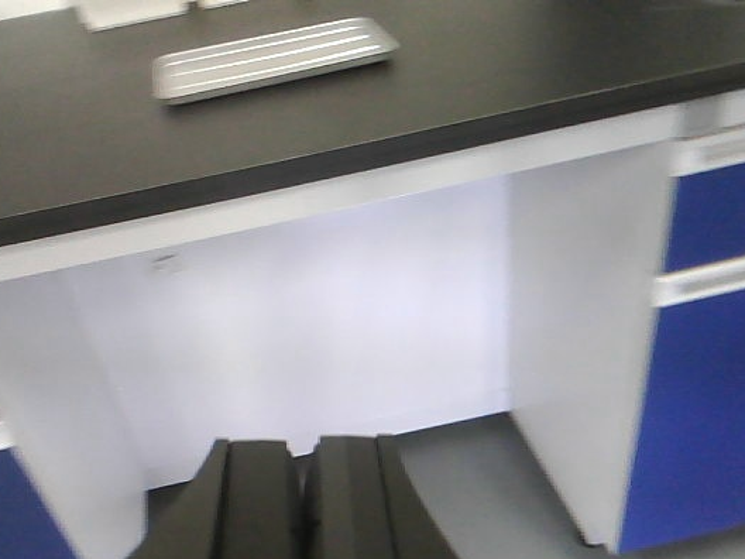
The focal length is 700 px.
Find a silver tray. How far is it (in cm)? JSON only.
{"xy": [199, 74], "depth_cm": 69.2}
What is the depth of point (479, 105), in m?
0.57
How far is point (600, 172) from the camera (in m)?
0.73
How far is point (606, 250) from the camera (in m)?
0.77
